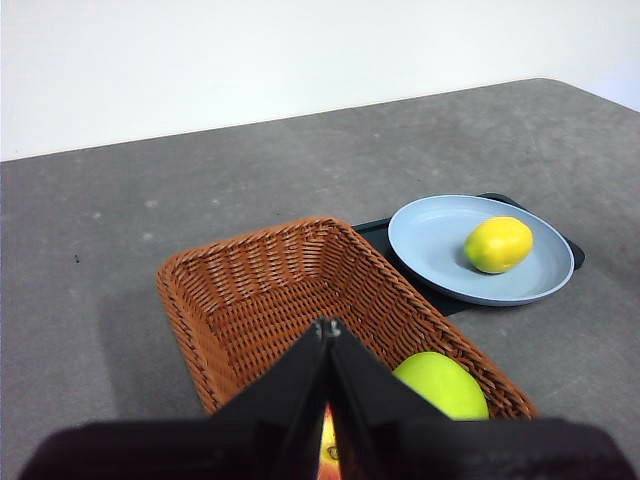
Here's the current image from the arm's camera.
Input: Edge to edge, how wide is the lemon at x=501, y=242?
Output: 6.8 cm
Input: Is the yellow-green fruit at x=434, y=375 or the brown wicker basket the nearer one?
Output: The yellow-green fruit
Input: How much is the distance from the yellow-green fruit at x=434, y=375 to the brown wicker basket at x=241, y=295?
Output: 21.8 cm
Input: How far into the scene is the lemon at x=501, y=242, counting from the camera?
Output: 47.3 cm
